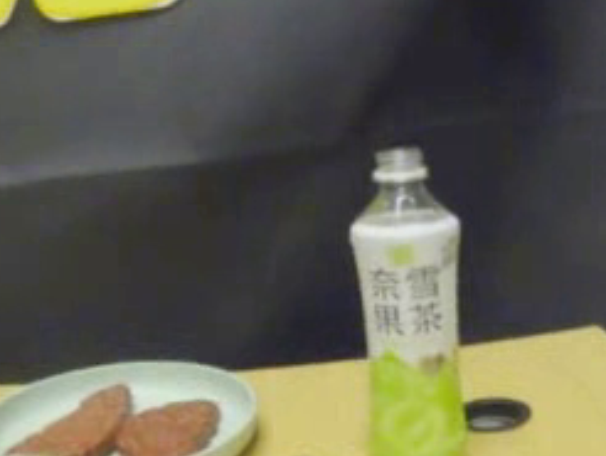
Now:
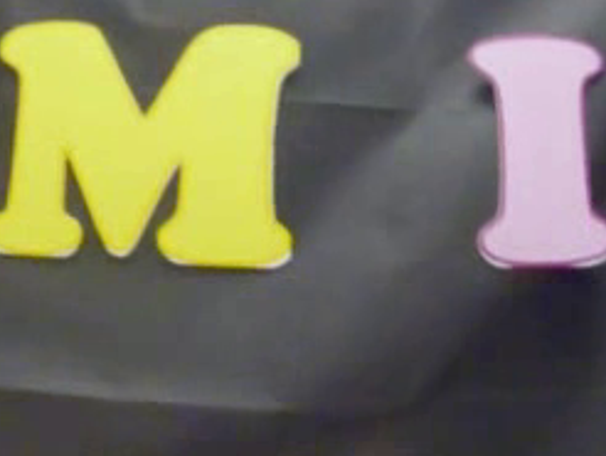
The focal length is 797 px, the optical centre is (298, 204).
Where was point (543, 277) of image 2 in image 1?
out of view
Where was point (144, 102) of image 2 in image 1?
out of view
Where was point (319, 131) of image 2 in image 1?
out of view
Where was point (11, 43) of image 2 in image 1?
out of view
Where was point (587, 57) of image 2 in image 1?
out of view
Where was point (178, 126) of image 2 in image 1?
out of view
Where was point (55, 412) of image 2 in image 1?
out of view
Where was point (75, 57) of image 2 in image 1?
out of view
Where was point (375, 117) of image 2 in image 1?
out of view
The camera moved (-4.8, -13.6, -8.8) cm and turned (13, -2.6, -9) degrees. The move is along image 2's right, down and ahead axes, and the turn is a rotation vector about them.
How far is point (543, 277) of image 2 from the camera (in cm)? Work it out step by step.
In image 1: out of view, so can't triangulate
Depth ≈ 87.6 cm
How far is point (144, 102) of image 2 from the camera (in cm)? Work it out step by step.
In image 1: out of view, so can't triangulate
Depth ≈ 90.0 cm
